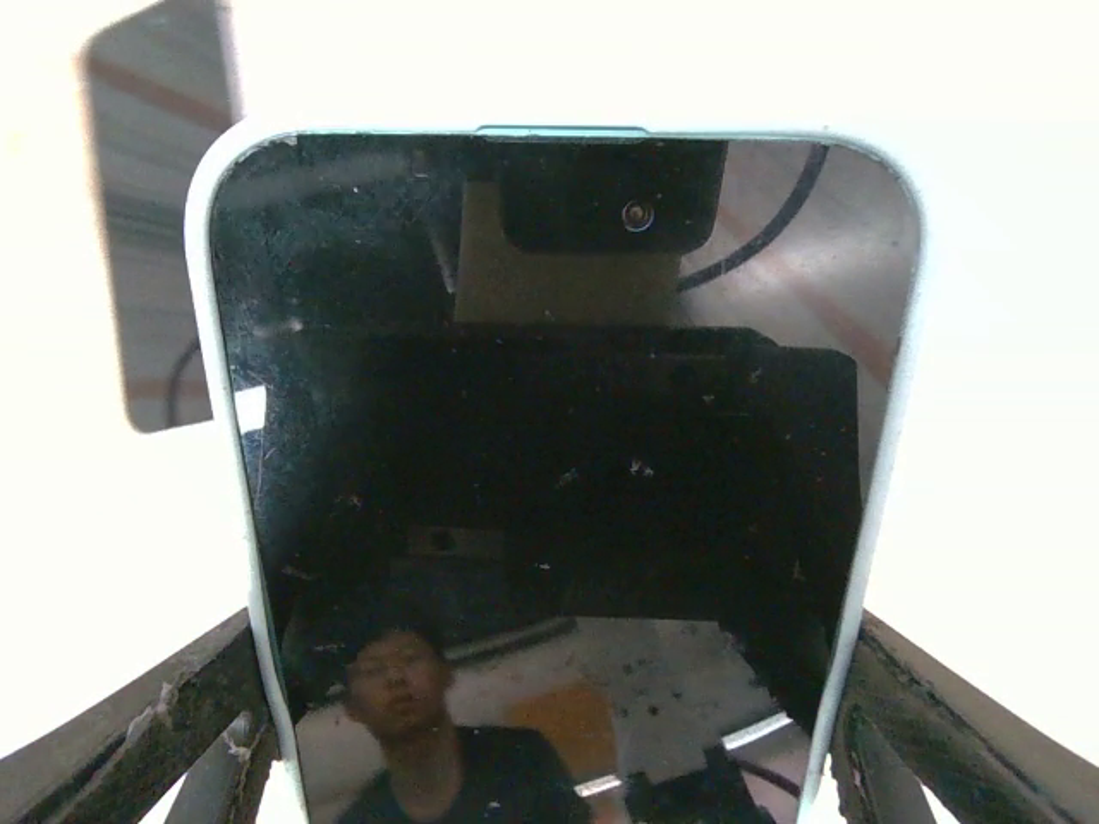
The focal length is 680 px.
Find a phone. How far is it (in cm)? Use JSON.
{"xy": [552, 493], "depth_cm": 8.2}
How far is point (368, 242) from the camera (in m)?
0.07
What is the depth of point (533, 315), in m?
0.08
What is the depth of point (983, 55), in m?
0.16
